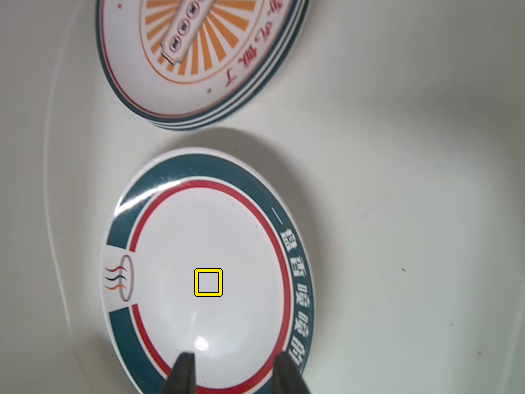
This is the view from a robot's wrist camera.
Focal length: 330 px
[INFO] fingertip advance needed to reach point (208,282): 0.117 m
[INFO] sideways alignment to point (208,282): 0.015 m left
